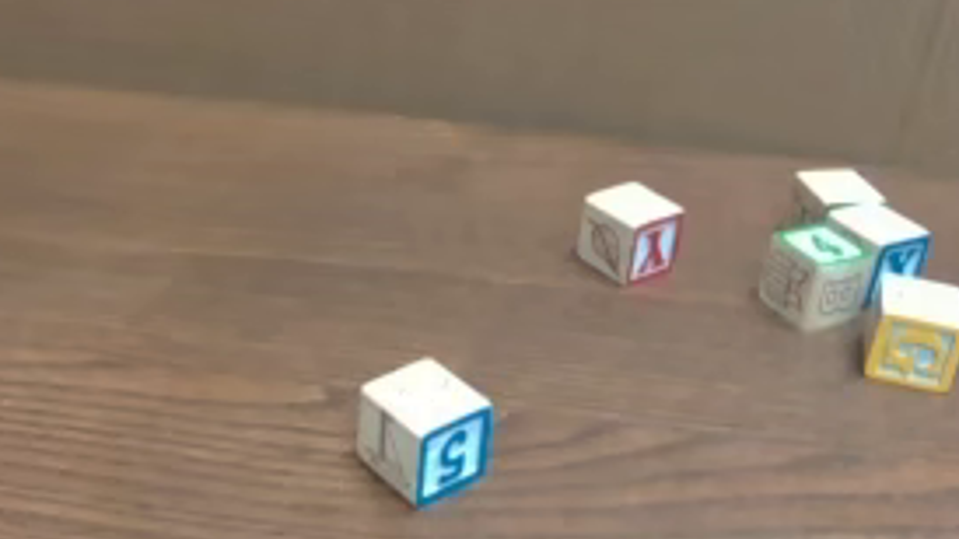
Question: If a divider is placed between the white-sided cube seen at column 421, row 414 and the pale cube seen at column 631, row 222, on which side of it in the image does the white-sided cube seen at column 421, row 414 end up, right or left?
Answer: Left.

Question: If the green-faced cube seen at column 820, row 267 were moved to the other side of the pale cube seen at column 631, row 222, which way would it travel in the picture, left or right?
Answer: Left.

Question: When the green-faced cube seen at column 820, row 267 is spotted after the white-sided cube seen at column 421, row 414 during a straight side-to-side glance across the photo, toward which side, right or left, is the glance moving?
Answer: Right.

